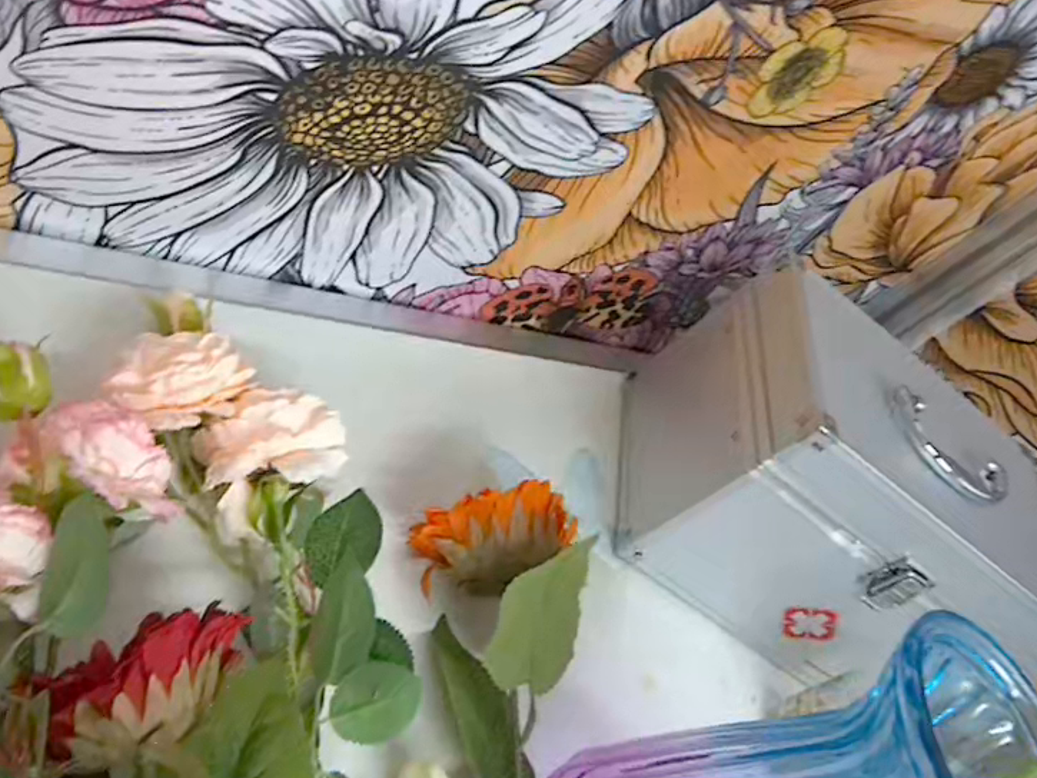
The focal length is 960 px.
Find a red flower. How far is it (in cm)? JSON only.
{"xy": [132, 695], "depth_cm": 33.4}
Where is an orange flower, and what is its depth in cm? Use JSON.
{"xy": [495, 535], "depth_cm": 48.9}
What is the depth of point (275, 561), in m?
0.444
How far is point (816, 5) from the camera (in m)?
0.514
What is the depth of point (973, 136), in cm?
66.6
